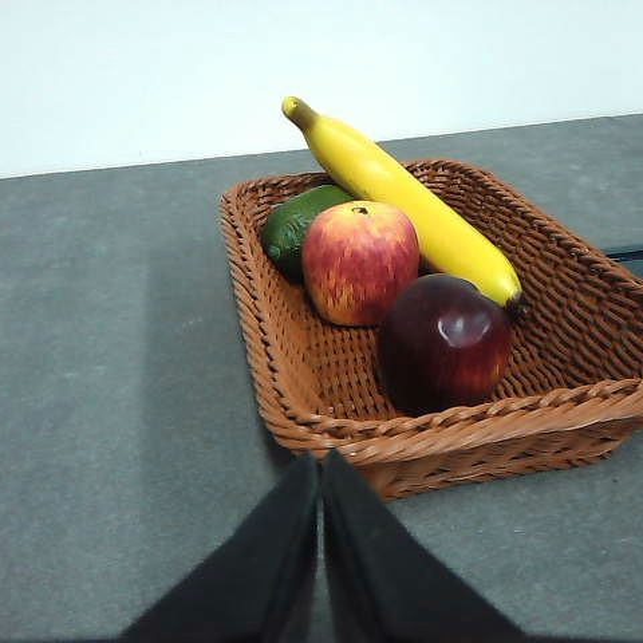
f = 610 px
[request] Estimate the apple seen at (359, 248)'s real width, not how big it looks in the image.
[reply] I'd put it at 67 mm.
[request] Which is closer: the apple seen at (359, 248), the banana?
[reply] Closer: the apple
[request] In this picture, how far from the camera is the wicker basket?
[reply] The depth is 299 mm.
